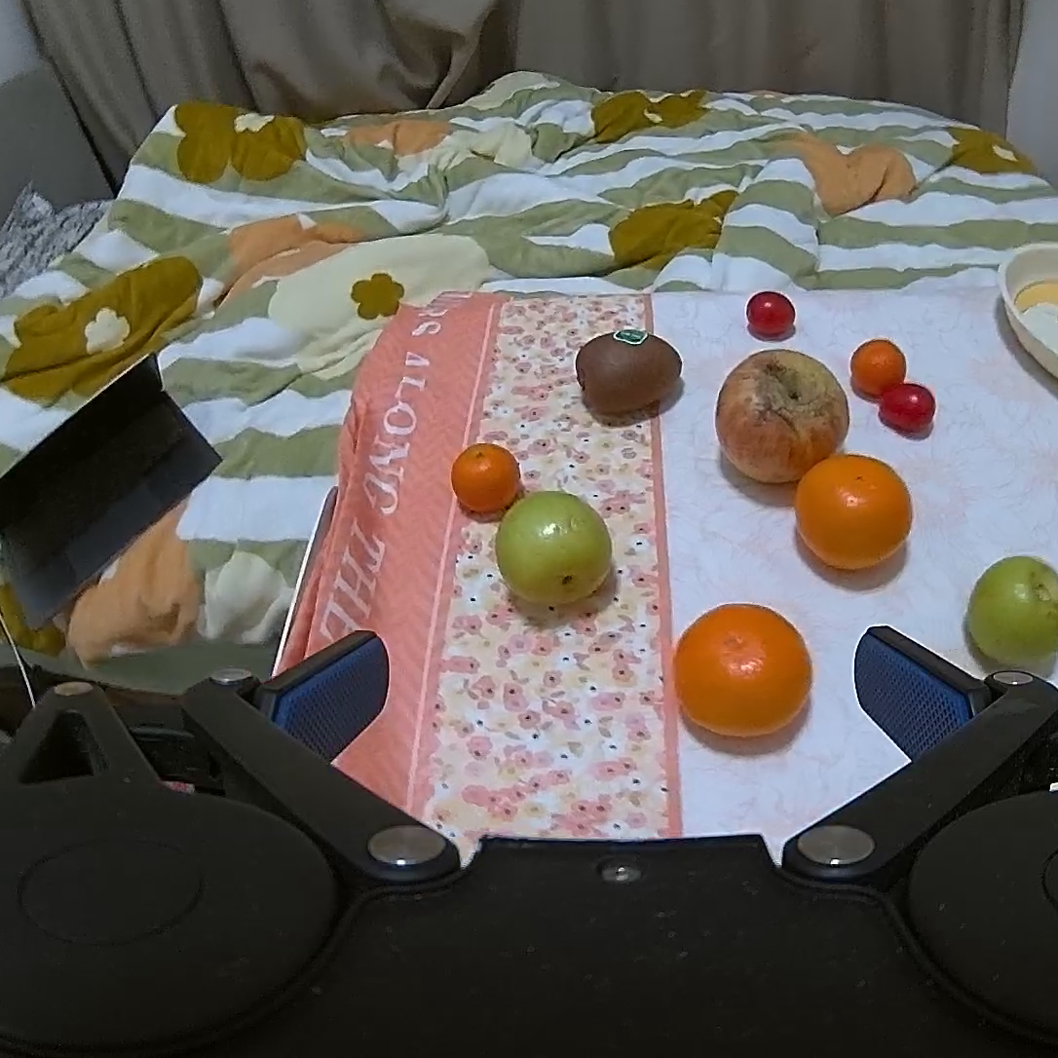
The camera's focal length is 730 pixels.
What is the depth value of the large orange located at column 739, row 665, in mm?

~281 millimetres

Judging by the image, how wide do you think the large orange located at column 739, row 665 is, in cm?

~5.7 centimetres

